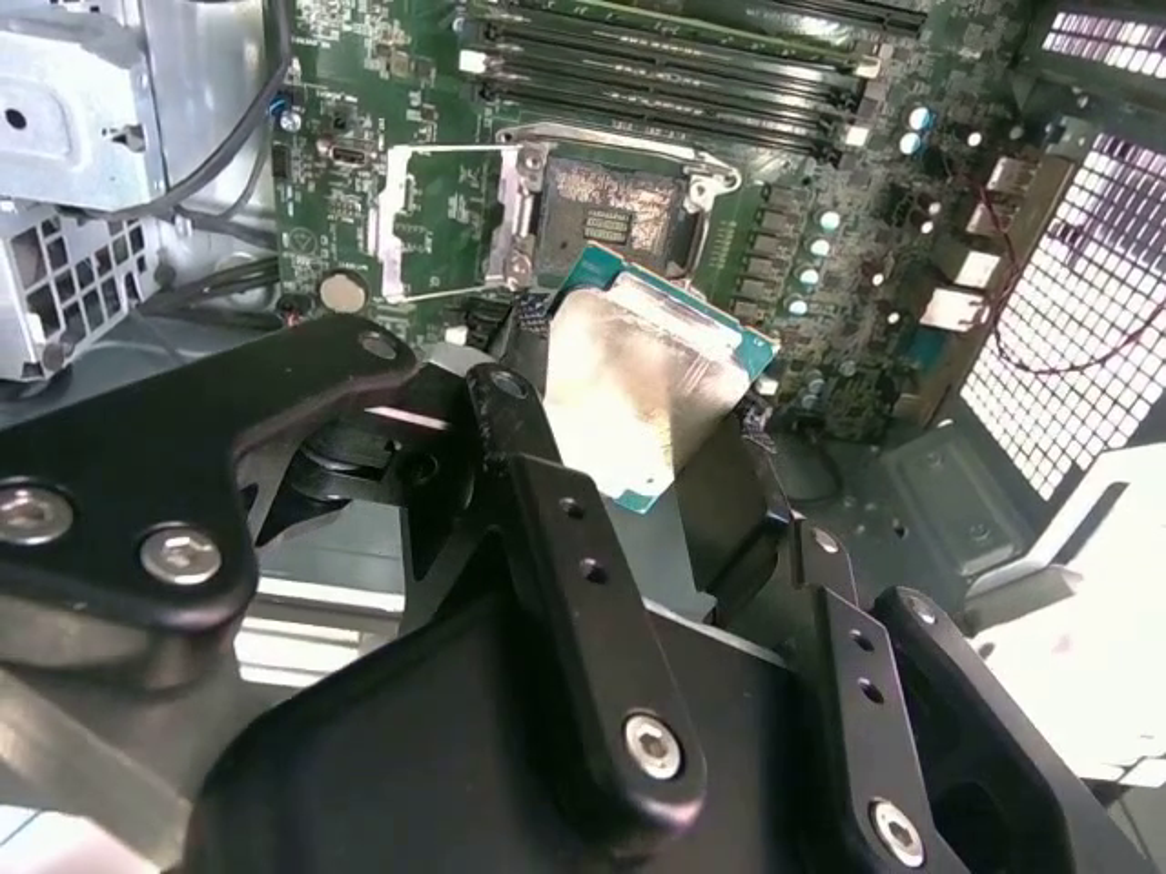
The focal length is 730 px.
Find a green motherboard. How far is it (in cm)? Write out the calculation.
Position in the image: (767, 150)
Endpoints: (279, 220), (944, 220)
Size in pixels = 944 − 279 = 665 px
Actual size ≈ 28.7 cm
Distance from the camera = focal length × actual size ÷ size in pixels = 730 × 28.7 ÷ 665 = 31.5 cm
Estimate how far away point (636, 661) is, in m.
0.070
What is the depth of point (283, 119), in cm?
28.8
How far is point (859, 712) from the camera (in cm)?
7.9
